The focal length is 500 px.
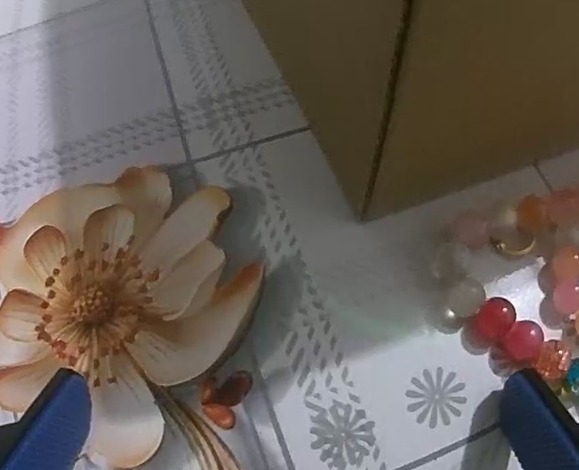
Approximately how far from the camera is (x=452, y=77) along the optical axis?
0.293ft

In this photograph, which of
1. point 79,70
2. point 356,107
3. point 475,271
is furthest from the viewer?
point 79,70

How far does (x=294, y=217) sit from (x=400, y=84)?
5.8 centimetres

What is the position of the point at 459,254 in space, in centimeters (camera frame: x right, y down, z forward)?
(4.7, 0.5, 13.1)

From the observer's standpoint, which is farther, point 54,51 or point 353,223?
point 54,51

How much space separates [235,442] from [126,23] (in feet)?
0.521

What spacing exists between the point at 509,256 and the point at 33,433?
12.6cm

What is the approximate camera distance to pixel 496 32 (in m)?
0.080

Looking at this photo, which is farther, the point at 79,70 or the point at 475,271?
the point at 79,70

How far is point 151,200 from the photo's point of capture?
139 mm

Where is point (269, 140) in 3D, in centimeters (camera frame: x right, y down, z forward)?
(-0.6, -2.9, 15.0)

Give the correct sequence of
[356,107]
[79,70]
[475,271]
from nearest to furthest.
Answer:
1. [356,107]
2. [475,271]
3. [79,70]

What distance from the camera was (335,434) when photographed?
0.360ft

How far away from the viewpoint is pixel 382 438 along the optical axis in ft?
0.359

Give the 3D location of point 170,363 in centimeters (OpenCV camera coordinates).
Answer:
(-2.9, 3.1, 11.7)

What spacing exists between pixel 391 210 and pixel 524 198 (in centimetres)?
4.0

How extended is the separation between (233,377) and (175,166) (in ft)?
0.215

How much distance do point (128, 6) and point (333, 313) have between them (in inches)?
5.93

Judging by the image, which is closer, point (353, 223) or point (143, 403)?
point (143, 403)

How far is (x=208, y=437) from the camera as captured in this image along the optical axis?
10.9cm

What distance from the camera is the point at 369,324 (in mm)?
123

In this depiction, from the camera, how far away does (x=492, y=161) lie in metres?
0.129

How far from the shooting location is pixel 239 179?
14.3cm
